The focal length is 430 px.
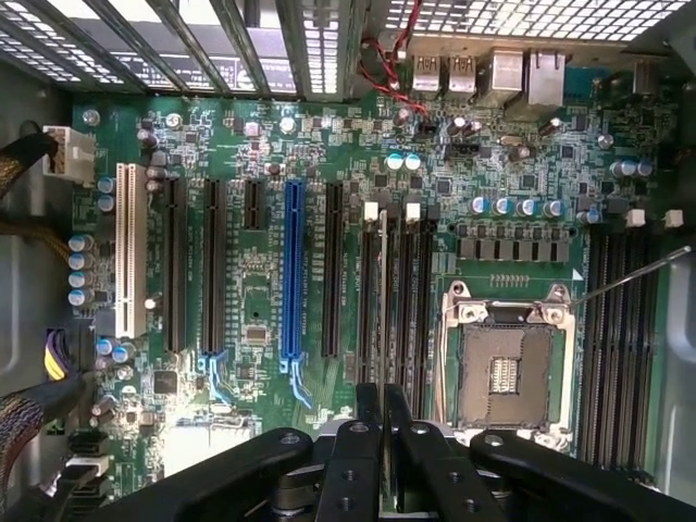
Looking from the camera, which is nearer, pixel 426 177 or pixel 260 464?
pixel 260 464

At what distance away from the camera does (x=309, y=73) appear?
185 mm

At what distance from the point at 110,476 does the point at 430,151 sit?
0.24m

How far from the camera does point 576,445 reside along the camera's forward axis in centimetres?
23.8

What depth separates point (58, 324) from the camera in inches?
8.52

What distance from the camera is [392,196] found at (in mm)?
226

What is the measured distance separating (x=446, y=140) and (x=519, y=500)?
17.7 centimetres

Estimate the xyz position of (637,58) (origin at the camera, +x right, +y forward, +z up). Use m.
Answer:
(0.137, 0.200, 0.098)

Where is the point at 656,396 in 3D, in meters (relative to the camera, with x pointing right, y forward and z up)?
(0.173, 0.236, -0.073)

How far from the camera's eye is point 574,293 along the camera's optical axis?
233mm

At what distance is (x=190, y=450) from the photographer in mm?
226

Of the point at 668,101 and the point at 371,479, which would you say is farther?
the point at 668,101

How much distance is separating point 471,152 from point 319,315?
0.12 metres

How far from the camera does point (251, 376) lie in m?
0.23

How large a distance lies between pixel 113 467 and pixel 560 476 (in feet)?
0.76

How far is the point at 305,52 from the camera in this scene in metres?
0.17
